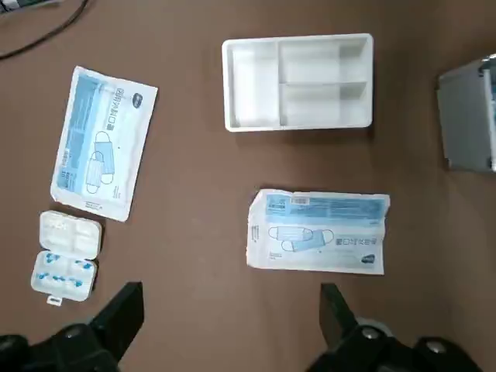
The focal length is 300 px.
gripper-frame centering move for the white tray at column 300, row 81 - right by 8.8 cm; up by 18.8 cm
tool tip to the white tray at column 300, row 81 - 43.1 cm
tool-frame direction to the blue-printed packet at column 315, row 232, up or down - down
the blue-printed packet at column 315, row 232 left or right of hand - right
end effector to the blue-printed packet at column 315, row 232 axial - 36.2 cm
